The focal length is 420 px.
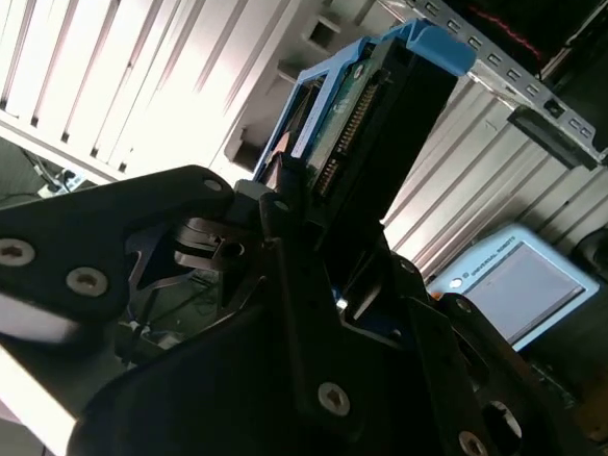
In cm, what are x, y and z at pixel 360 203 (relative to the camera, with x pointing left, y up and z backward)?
(-1.6, 0.7, -11.8)

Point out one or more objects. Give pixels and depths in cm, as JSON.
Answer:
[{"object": "disk", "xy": [381, 112], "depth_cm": 11.6}]

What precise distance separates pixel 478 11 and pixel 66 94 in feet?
1.548

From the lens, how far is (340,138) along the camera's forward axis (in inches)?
4.94

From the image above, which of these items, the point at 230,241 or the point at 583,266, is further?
the point at 583,266

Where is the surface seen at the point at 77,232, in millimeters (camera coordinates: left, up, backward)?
(42, -1, -75)

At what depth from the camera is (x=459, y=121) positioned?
1.748ft

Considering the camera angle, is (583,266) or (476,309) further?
(583,266)

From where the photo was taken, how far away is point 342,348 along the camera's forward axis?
0.076m

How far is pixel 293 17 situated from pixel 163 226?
0.441 m

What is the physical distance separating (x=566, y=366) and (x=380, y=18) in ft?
7.010

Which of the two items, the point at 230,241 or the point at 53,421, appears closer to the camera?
the point at 53,421

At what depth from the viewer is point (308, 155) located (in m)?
0.155

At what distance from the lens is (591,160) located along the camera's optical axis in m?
0.392

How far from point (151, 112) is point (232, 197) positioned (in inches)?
18.34

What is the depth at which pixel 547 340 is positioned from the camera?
1.921 m

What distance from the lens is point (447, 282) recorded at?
0.622 meters

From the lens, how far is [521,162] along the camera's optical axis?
56.6 cm
